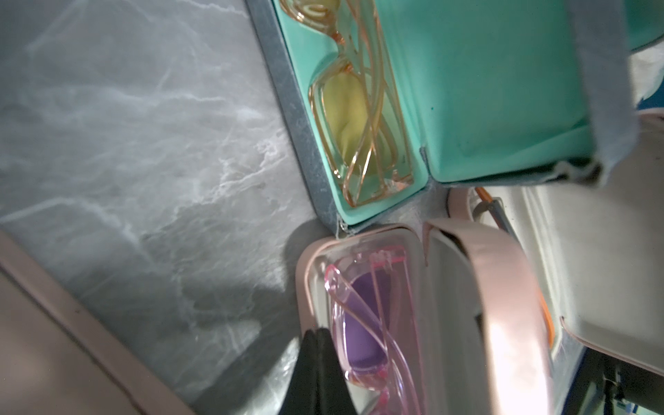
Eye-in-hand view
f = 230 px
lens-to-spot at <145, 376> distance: 0.08 metres
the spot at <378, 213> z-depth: 0.11 metres
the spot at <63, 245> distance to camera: 0.07 metres
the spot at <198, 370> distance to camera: 0.09 metres
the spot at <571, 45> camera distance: 0.06 metres
